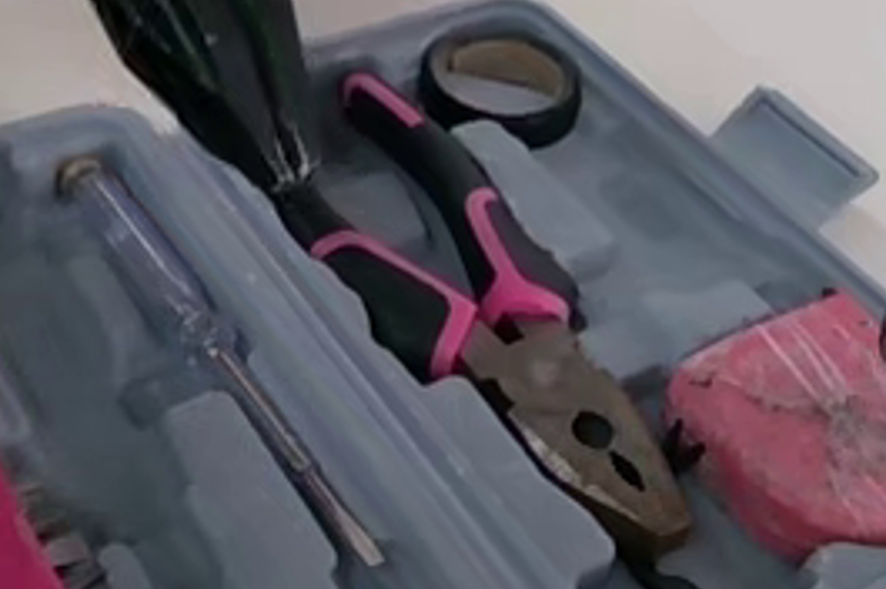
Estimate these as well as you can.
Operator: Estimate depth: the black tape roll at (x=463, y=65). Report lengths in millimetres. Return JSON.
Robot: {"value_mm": 365}
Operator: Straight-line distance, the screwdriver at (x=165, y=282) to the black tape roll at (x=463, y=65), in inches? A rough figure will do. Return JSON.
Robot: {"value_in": 5}
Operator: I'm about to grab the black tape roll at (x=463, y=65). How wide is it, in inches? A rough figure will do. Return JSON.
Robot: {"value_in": 2}
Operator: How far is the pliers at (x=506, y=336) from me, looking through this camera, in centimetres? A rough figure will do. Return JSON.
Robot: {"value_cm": 29}
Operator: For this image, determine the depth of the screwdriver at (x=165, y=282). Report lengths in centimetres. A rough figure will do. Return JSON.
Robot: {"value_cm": 30}
